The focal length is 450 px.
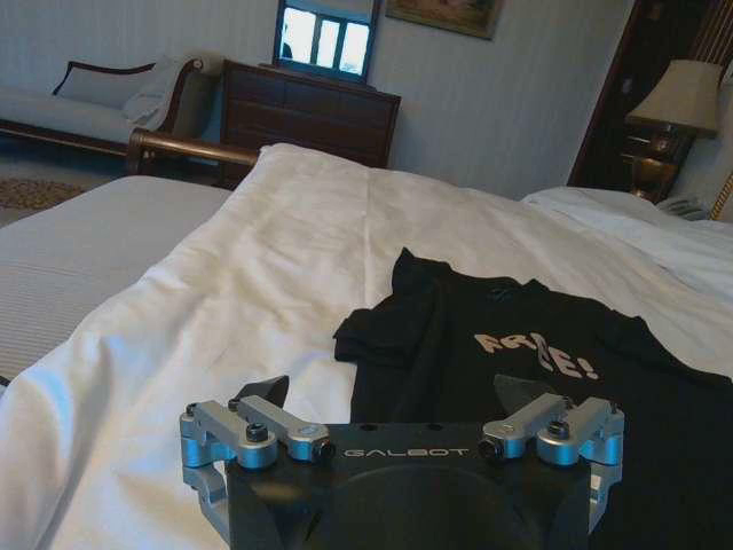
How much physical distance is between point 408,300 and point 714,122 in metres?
2.462

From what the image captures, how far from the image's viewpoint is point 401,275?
2.056 ft

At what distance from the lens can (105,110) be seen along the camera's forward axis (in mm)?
2887

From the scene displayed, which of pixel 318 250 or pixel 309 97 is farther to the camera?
pixel 309 97

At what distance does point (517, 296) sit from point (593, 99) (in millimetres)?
3499

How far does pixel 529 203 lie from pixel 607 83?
228.7cm

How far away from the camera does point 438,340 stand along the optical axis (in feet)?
1.587

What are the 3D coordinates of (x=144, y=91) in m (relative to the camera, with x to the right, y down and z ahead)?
(-1.463, -1.243, 2.929)

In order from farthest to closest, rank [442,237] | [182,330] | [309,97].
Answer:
[309,97] > [442,237] > [182,330]

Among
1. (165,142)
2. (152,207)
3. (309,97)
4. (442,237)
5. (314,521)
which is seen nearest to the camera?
(314,521)

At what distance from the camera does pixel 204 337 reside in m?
0.455

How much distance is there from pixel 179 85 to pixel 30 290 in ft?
7.528

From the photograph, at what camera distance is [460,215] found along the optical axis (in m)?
1.174

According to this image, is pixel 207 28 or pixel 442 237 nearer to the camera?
pixel 442 237

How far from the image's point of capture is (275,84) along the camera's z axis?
2.907 meters

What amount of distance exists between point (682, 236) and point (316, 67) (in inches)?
112.33

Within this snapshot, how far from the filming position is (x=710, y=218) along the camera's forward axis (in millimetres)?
2268

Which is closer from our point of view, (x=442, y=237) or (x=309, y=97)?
(x=442, y=237)

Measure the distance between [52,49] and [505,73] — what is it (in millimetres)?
3299

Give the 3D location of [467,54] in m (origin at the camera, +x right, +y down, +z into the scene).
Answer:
(0.733, -1.689, 3.347)

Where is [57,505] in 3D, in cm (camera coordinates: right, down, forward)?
(-20.2, 14.5, 29.1)

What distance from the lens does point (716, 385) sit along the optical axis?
588 millimetres

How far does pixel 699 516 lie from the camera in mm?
387
